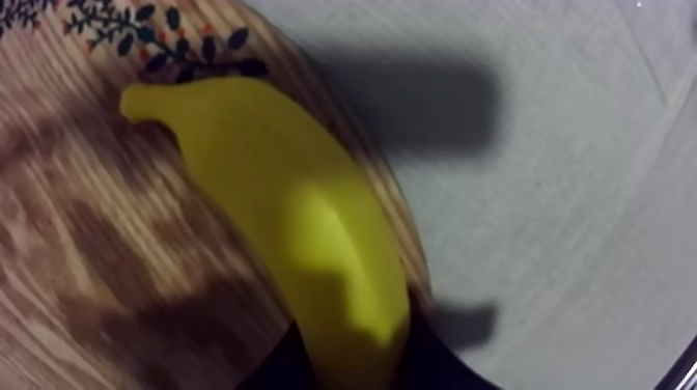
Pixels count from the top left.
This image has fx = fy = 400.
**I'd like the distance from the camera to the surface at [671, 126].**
16.0 cm

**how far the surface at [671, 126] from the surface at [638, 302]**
10.5 cm

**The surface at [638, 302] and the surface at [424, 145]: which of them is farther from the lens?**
the surface at [638, 302]

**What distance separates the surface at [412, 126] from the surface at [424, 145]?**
0.9 cm

